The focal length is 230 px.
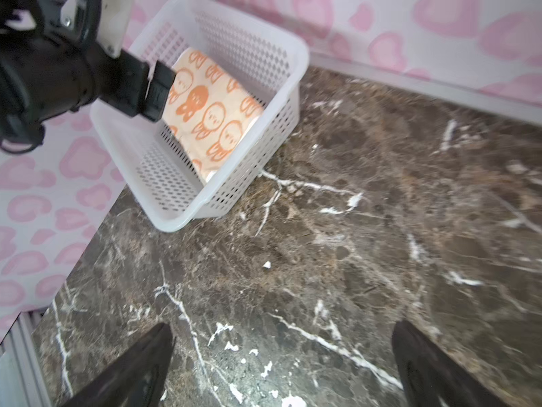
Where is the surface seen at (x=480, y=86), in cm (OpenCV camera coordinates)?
(26.0, -13.6, 27.0)

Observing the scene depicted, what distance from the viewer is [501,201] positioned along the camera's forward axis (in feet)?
0.736

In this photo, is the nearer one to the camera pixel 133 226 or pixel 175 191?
pixel 175 191

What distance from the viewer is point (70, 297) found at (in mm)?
475

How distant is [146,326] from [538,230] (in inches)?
20.21

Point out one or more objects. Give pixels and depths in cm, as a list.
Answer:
- towel (211, 116): 36.8 cm

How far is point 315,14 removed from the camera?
336mm

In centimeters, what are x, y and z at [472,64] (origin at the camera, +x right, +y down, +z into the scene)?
(23.7, -15.3, 25.7)

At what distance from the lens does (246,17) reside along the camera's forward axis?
0.311m

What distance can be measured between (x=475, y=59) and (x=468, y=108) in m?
0.050

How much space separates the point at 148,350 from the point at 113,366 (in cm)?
1.0

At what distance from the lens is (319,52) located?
395 mm

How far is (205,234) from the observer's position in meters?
0.375

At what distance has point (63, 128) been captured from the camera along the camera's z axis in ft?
1.459

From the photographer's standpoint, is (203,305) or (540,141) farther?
(203,305)

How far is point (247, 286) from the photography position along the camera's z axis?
12.60 inches

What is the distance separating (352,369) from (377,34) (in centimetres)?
39.0
